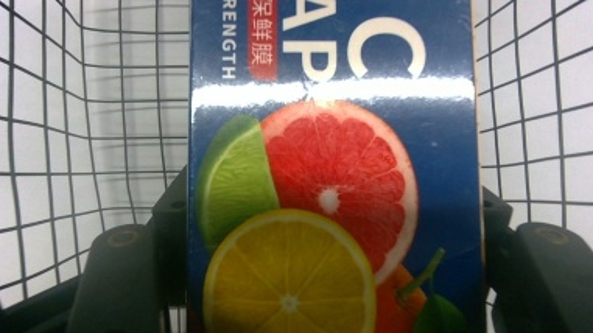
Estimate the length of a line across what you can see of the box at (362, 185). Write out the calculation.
True span: about 5.0 cm
Edges: (190, 185), (478, 185)
Span in the image = 478 - 190 = 288 px
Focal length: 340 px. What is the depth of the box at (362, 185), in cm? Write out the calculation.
Depth = focal length * true span / span in the image = 340 * 5.0 / 288 = 5.9 cm
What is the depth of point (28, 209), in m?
0.130
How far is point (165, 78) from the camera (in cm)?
13.0
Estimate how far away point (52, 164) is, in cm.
13.1
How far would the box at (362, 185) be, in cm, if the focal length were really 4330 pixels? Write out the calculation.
Depth = focal length * true span / span in the image = 4330 * 5.0 / 288 = 75.2 cm
